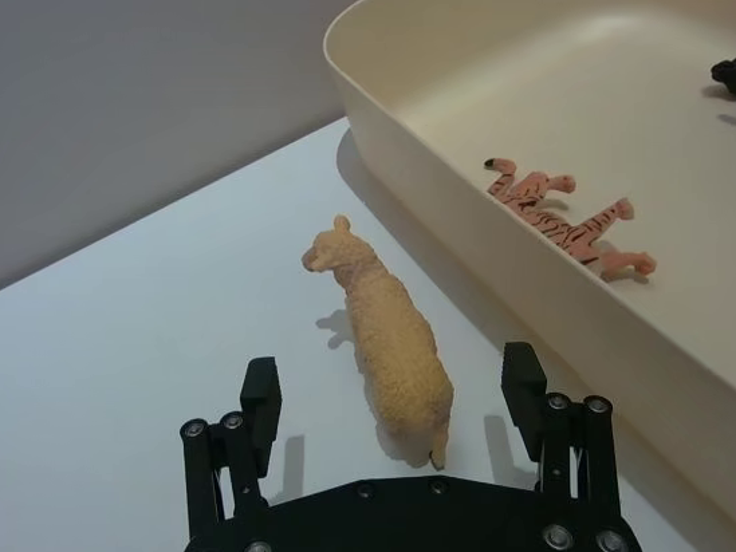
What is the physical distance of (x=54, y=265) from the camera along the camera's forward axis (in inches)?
11.84

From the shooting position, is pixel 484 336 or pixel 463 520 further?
pixel 484 336

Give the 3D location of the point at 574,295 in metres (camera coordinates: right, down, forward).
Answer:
(0.063, 0.006, 0.161)

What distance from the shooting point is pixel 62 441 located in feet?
0.753

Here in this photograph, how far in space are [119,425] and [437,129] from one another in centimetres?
23.4

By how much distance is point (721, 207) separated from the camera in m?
0.247

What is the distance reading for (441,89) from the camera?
32.9 cm

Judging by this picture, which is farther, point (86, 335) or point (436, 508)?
point (86, 335)

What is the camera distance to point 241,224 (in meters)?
0.296

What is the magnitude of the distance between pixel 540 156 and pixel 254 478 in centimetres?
22.9

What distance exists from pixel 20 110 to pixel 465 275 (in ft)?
0.747

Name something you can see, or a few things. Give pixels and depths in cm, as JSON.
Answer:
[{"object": "small tan plastic sheep-like toy", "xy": [384, 340], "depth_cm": 17.3}]

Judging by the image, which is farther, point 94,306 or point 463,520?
point 94,306

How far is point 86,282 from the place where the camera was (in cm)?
28.8

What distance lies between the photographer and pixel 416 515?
0.373 ft

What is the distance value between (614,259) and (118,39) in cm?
25.2

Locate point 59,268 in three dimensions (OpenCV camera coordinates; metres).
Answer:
(-0.176, -0.004, 0.298)

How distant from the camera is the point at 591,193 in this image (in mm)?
265
